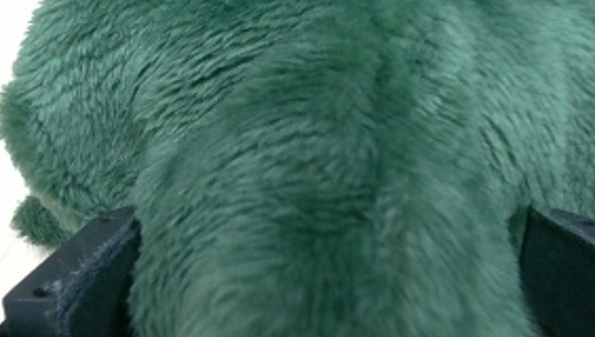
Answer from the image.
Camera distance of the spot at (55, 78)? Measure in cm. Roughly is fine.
9 cm.

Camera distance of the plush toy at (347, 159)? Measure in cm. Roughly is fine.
7 cm.

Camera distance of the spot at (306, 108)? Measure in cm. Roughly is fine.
8 cm.

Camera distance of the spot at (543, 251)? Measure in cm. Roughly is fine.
8 cm.

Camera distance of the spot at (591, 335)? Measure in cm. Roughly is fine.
7 cm.

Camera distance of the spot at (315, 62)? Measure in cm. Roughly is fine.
8 cm.

